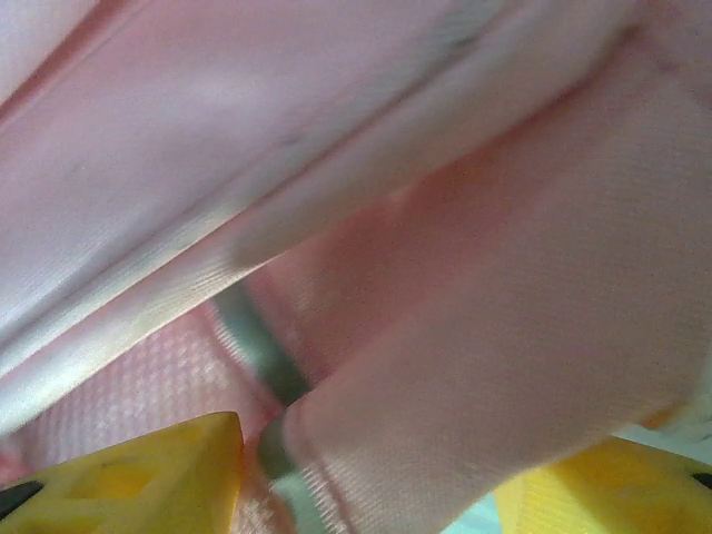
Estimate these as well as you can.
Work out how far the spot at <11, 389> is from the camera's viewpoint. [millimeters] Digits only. 105
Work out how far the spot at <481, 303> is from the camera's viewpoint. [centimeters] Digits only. 8.3
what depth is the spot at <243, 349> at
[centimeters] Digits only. 10.3
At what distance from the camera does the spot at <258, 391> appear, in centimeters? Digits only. 10.1
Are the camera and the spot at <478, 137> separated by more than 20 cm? Nope
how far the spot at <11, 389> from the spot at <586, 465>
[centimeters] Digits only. 12.7
